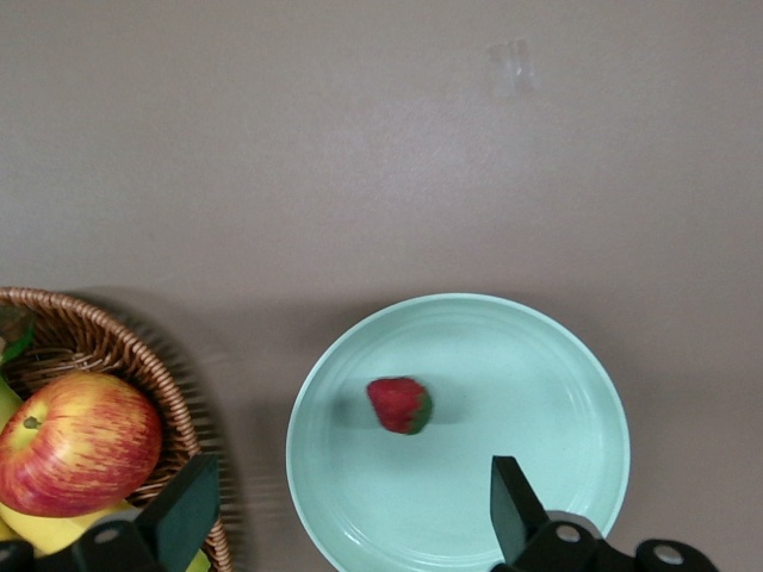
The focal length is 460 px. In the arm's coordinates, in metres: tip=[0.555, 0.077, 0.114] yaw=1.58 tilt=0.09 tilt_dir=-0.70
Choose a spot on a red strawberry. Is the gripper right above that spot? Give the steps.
Red strawberry: at (401, 402)
Spot straight below the gripper: (379, 364)
Error right in the picture ≈ 0.014 m
Error up in the picture ≈ -0.013 m
Picture right, in the arm's axes = (cos(yaw), sin(yaw)) = (cos(1.58), sin(1.58)) = (-0.009, 1.000)
Picture up, in the arm's axes = (-sin(yaw), cos(yaw)) = (-1.000, -0.009)
Move = error right · picture right + error up · picture up = 0.014 · (-0.009, 1.000) + (-0.013) · (-1.000, -0.009) = (0.013, 0.014) m
Goal = tip + move = (0.555, 0.077) + (0.013, 0.014) = (0.568, 0.091) m
Length of the move = √(0.013² + 0.014²) = 0.019 m
Lined up (within 0.02 m)? 0.019 < 0.02, so yes
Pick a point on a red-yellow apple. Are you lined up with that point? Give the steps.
Red-yellow apple: at (80, 446)
Spot straight below the gripper: (379, 364)
Error right in the picture ≈ -0.141 m
Error up in the picture ≈ -0.019 m
Picture right, in the arm's axes = (cos(yaw), sin(yaw)) = (cos(1.58), sin(1.58)) = (-0.009, 1.000)
Picture up, in the arm's axes = (-sin(yaw), cos(yaw)) = (-1.000, -0.009)
Move = error right · picture right + error up · picture up = -0.141 · (-0.009, 1.000) + (-0.019) · (-1.000, -0.009) = (0.020, -0.141) m
Goal = tip + move = (0.555, 0.077) + (0.020, -0.141) = (0.575, -0.064) m
Length of the move = √(0.020² + (-0.141)²) = 0.142 m
Lined up (within 0.02 m)? 0.142 ≥ 0.02, so no
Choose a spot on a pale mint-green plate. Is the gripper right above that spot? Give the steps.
Pale mint-green plate: at (388, 501)
Spot straight below the gripper: (379, 364)
Error right in the picture ≈ 0.003 m
Error up in the picture ≈ -0.089 m
Picture right, in the arm's axes = (cos(yaw), sin(yaw)) = (cos(1.58), sin(1.58)) = (-0.009, 1.000)
Picture up, in the arm's axes = (-sin(yaw), cos(yaw)) = (-1.000, -0.009)
Move = error right · picture right + error up · picture up = 0.003 · (-0.009, 1.000) + (-0.089) · (-1.000, -0.009) = (0.089, 0.004) m
Goal = tip + move = (0.555, 0.077) + (0.089, 0.004) = (0.644, 0.081) m
Length of the move = √(0.089² + 0.004²) = 0.089 m
Lined up (within 0.02 m)? 0.089 ≥ 0.02, so no
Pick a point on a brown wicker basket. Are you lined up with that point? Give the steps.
Brown wicker basket: at (78, 336)
Spot straight below the gripper: (379, 364)
Error right in the picture ≈ -0.182 m
Error up in the picture ≈ 0.021 m
Picture right, in the arm's axes = (cos(yaw), sin(yaw)) = (cos(1.58), sin(1.58)) = (-0.009, 1.000)
Picture up, in the arm's axes = (-sin(yaw), cos(yaw)) = (-1.000, -0.009)
Move = error right · picture right + error up · picture up = -0.182 · (-0.009, 1.000) + 0.021 · (-1.000, -0.009) = (-0.019, -0.182) m
Goal = tip + move = (0.555, 0.077) + (-0.019, -0.182) = (0.536, -0.105) m
Length of the move = √((-0.019)² + (-0.182)²) = 0.183 m
Lined up (within 0.02 m)? 0.183 ≥ 0.02, so no
